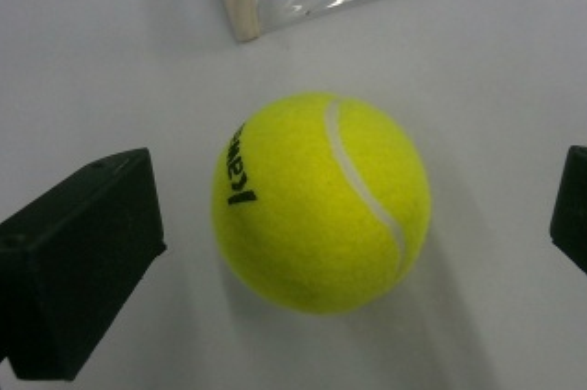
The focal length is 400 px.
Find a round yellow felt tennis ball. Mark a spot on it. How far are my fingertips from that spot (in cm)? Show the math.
Where the fingertips would meet: at (358, 192), depth ≈ 11.2 cm
Round yellow felt tennis ball: at (322, 203), depth ≈ 9.5 cm
Forward = object depth - fingertip depth = 9.5 - 11.2 = -1.7 cm
Right of the fingertips ≈ -1.0 cm
Down from the fingertips ≈ 0.2 cm
Distance = sqrt(forward^2 + right^2 + down^2) = sqrt((-1.7)^2 + (-1.0)^2 + 0.2^2) = 2.0 cm
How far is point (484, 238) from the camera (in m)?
0.153
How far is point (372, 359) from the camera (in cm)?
14.1
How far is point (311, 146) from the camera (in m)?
0.099
